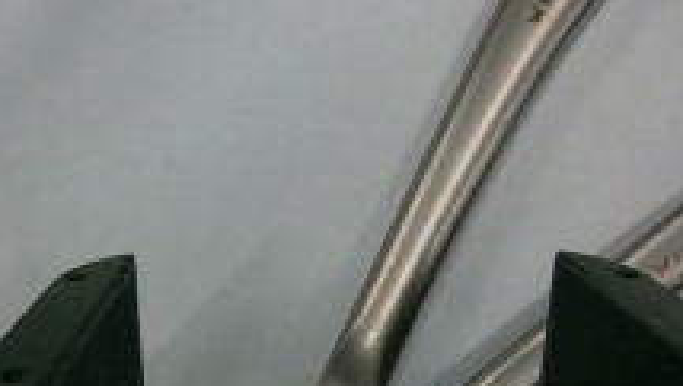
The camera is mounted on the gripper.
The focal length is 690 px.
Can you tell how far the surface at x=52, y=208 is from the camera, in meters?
Approx. 0.128 meters.
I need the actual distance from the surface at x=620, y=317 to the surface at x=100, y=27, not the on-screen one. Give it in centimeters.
Approx. 10.7 centimeters.
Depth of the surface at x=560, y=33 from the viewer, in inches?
Approx. 5.5 inches.
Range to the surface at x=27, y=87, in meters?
Approx. 0.132 meters.
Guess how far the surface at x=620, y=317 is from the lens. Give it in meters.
Approx. 0.082 meters.
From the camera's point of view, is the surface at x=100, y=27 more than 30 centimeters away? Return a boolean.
False
